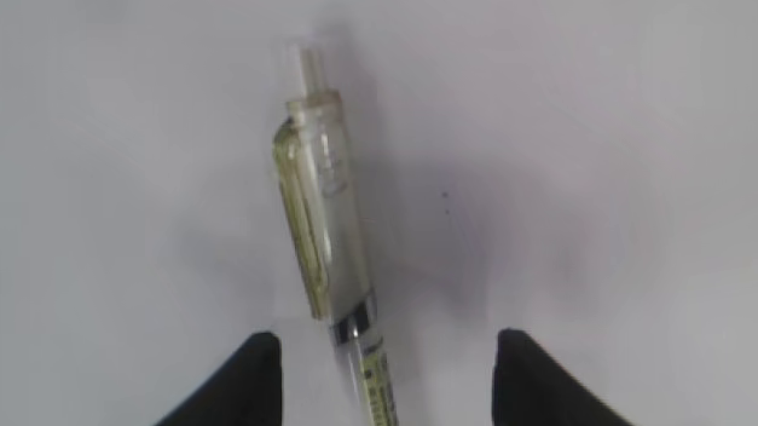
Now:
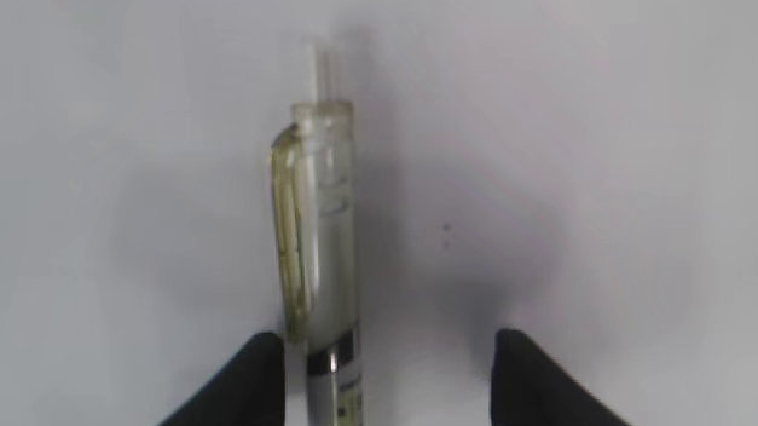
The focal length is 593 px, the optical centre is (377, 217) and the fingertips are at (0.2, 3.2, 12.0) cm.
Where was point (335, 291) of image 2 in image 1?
[345, 267]
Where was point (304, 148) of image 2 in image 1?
[300, 138]
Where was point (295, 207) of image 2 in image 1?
[302, 196]
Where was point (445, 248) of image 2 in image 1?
[447, 214]
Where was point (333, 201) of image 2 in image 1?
[333, 182]
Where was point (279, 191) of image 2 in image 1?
[287, 185]
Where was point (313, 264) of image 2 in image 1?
[324, 244]
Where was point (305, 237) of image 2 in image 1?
[314, 222]
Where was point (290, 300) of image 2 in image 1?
[309, 279]
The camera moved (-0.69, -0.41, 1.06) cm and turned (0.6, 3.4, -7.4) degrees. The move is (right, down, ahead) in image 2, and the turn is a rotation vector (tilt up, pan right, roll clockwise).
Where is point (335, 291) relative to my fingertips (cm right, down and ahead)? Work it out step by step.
In image 1: (345, 267)
Lens distortion: small
Corrected for the turn = (345, 267) rotated by (-0.6, -3.4, 7.4) degrees = (303, 267)
Disparity in x = 303 − 335 = -32 px
Pixels from centre = 303 − 377 = -74 px
Depth = (focal length × move right − pixels from centre × move ahead) / disparity = (593 × (-0.69) − (-74) × 1.06) / (-32) = (-409.17 − (-78.44)) / (-32) = -330.73 / (-32) = 10.3 cm
Right of the camera = (x − centre x) × depth / focal length = (335 − 377) × 10.3 / 593 = -0.7 cm
Down from the camera = (y − centre y) × depth / focal length = (291 − 217) × 10.3 / 593 = 1.3 cm
From the fingertips = (right, down, depth) − fingertips = (-0.7, 1.3, 10.3) − (0.2, 3.2, 12.0) = (-0.9, -1.9, -1.7) cm
Would closing now pinch that exact spot? no
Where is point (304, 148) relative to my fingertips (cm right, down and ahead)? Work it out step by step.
In image 1: (300, 138)
Lens distortion: small
Corrected for the turn = (300, 138) rotated by (-0.6, -3.4, 7.4) degrees = (275, 132)
Disparity in x = 275 − 304 = -29 px
Pixels from centre = 275 − 377 = -102 px
Depth = (focal length × move right − pixels from centre × move ahead) / disparity = (593 × (-0.69) − (-102) × 1.06) / (-29) = (-409.17 − (-108.12)) / (-29) = -301.05 / (-29) = 10.4 cm
Right of the camera = (x − centre x) × depth / focal length = (304 − 377) × 10.4 / 593 = -1.3 cm
Down from the camera = (y − centre y) × depth / focal length = (148 − 217) × 10.4 / 593 = -1.2 cm
From the fingertips = (right, down, depth) − fingertips = (-1.3, -1.2, 10.4) − (0.2, 3.2, 12.0) = (-1.5, -4.4, -1.6) cm
Would closing now pinch that exact spot? no
